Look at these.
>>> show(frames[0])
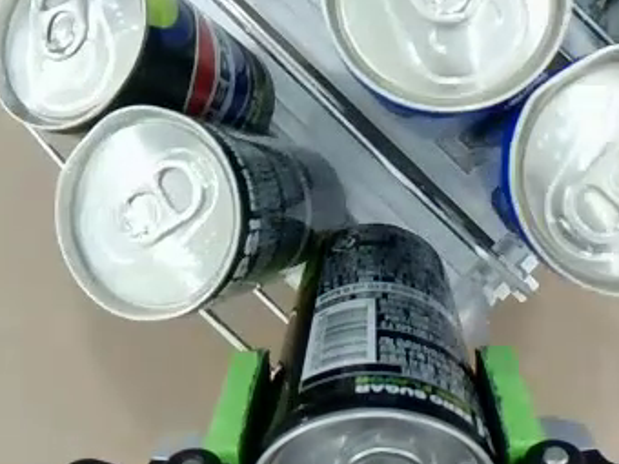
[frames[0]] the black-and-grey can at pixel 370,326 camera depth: 13.7 cm
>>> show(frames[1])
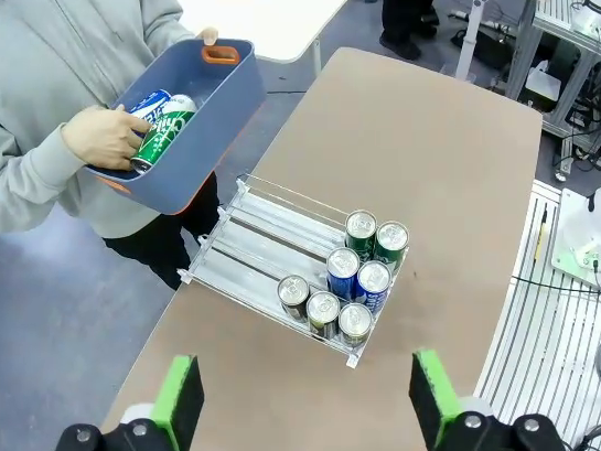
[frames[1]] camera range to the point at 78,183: 66.0 cm
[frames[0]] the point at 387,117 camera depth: 26.5 cm
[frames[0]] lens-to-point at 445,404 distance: 11.4 cm
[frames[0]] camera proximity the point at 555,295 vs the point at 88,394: the point at 555,295
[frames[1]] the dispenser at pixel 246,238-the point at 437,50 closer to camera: the dispenser at pixel 246,238
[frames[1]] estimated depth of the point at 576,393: 69.5 cm
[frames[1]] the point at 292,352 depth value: 68.9 cm
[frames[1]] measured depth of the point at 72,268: 182.1 cm
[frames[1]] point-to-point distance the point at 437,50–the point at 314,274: 219.5 cm
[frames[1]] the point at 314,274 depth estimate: 75.0 cm
